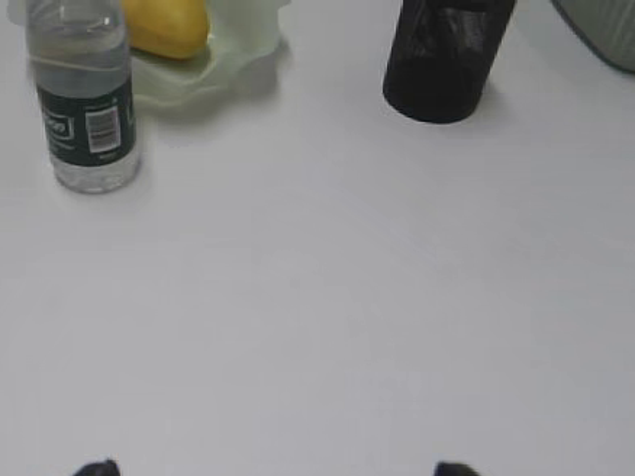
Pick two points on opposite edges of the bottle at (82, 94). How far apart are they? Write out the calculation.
Actual size ~ 5.4 cm
Opposite edges: (39, 99), (131, 89)
Apparent size = sqrt((131 - 39)**2 + (99 - 89)**2) = 93 px
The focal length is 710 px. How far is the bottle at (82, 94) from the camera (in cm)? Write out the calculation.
Distance = focal length * actual size / apparent size = 710 * 5.4 / 93 = 41.2 cm
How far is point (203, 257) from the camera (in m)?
0.457
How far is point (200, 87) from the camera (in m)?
0.532
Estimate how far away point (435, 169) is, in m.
0.524
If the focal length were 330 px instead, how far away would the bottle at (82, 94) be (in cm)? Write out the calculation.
Distance = focal length * actual size / apparent size = 330 * 5.4 / 93 = 19.2 cm
